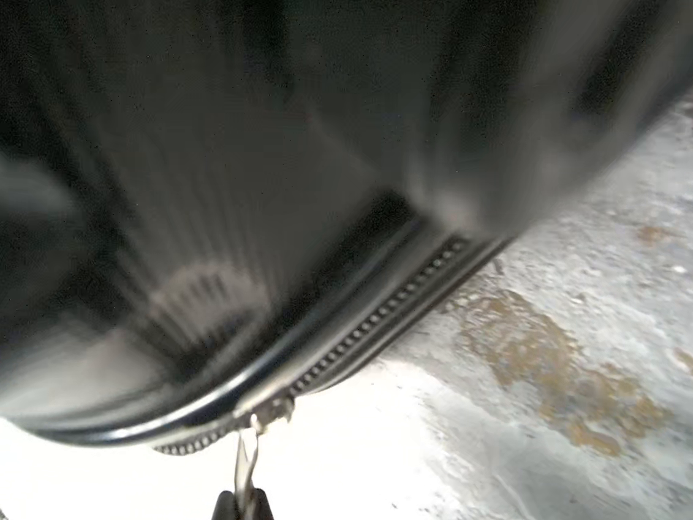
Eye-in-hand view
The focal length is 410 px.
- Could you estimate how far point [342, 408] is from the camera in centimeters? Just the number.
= 17.3
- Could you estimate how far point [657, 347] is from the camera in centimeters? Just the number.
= 15.5
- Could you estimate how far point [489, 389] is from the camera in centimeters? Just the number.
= 16.2
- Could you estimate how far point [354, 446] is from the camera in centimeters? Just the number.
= 16.8
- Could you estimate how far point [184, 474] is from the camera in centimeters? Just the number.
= 18.2
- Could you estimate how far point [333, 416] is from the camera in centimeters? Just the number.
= 17.3
